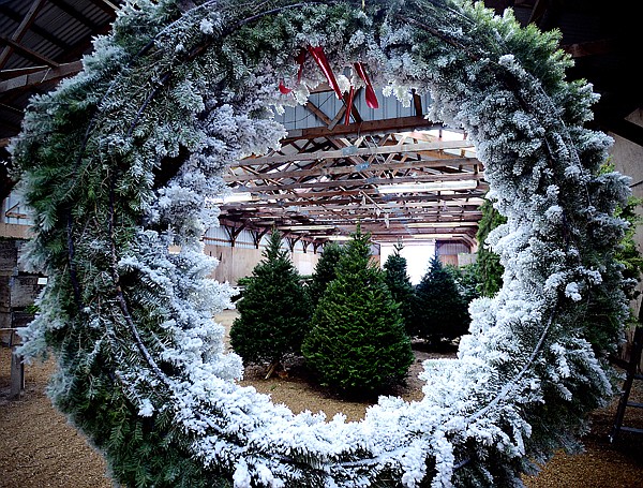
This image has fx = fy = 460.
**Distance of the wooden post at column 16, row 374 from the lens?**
4.514 m

